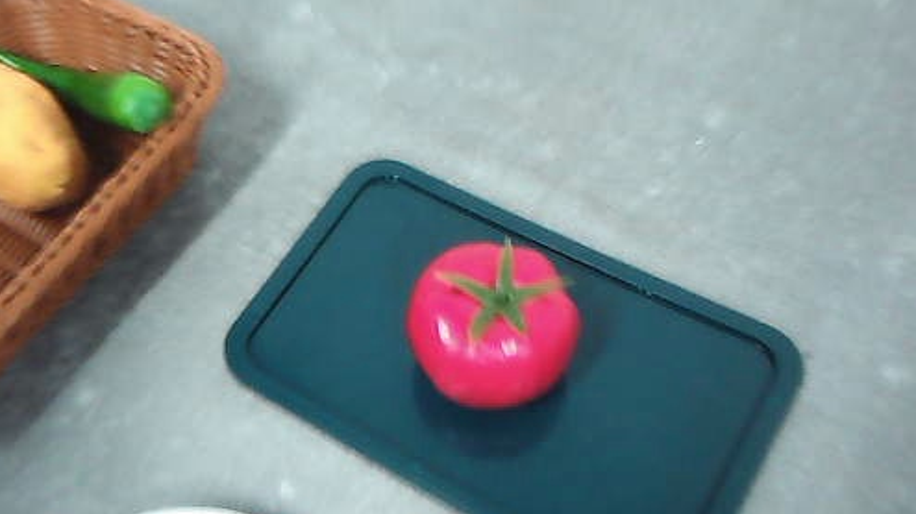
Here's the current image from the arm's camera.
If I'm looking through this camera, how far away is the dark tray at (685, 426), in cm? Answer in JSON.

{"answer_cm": 40.9}

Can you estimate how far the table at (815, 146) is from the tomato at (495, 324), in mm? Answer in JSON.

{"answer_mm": 246}

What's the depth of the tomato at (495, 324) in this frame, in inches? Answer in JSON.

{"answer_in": 14.5}

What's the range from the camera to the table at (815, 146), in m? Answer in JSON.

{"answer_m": 0.476}

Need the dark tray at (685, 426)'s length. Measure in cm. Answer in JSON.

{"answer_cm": 26.6}

